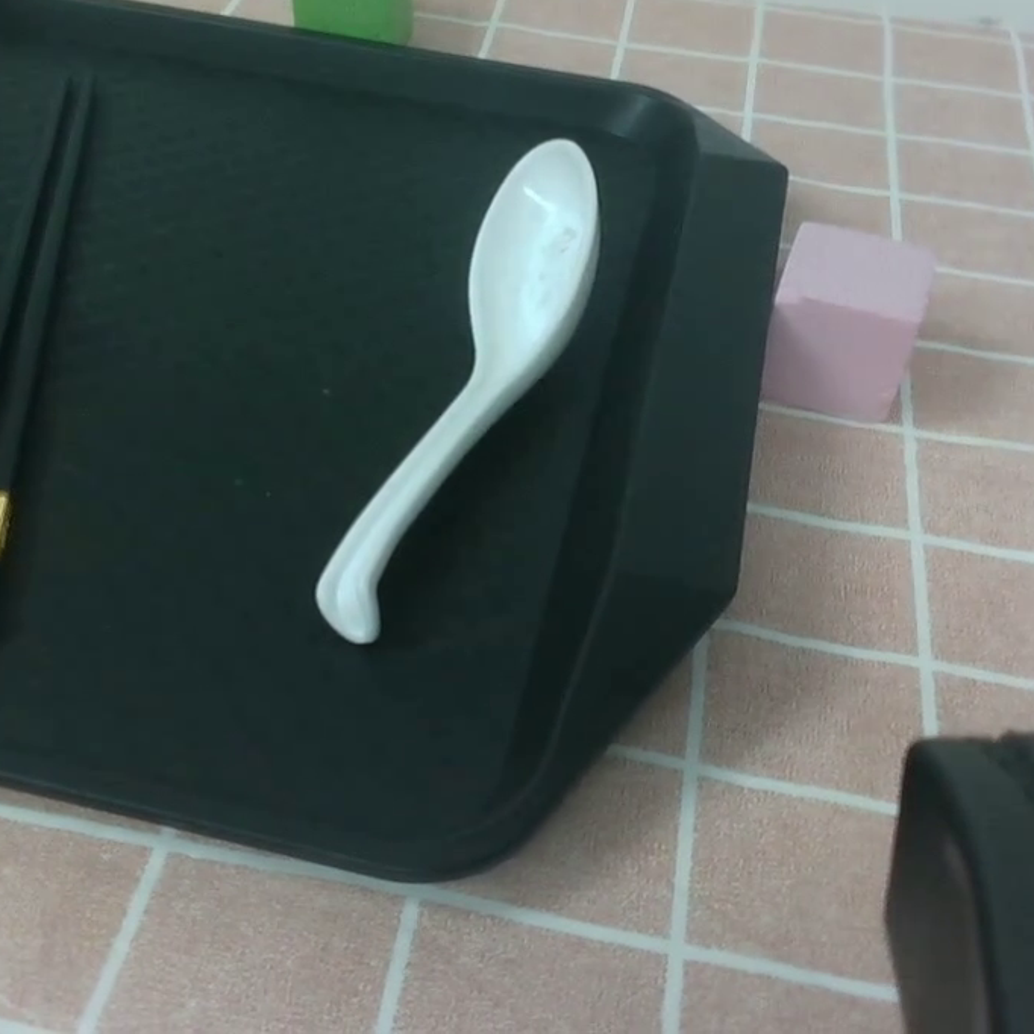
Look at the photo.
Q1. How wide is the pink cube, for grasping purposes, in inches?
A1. Approx. 1.4 inches.

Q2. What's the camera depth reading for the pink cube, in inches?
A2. Approx. 13.7 inches.

